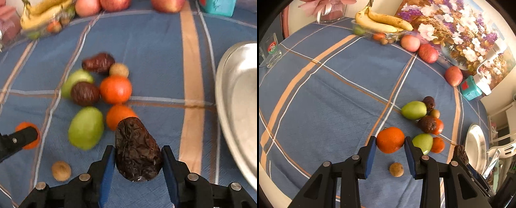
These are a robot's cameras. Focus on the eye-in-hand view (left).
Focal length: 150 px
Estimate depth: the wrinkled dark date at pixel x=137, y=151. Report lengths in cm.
10.6 centimetres
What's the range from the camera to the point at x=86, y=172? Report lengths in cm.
15.6 centimetres
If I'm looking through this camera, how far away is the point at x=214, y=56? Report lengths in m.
0.186 metres
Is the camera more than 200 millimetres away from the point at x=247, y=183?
no
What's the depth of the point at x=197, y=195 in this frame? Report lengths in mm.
56 millimetres
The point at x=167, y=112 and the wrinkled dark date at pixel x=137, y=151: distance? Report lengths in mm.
77 millimetres
